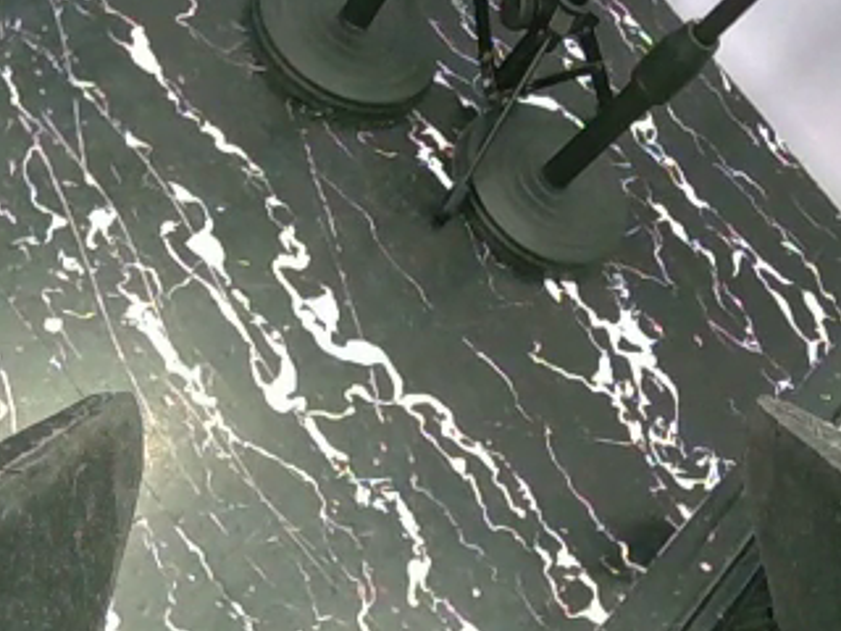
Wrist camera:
Query: Should the jaws be shifted right to match up with the round-base stand at x=371, y=77? Answer yes or no.
Result: No.
Query: What's the approach-axis offset to the round-base stand at x=371, y=77 from the fingertips?
Result: Estimated 0.362 m.
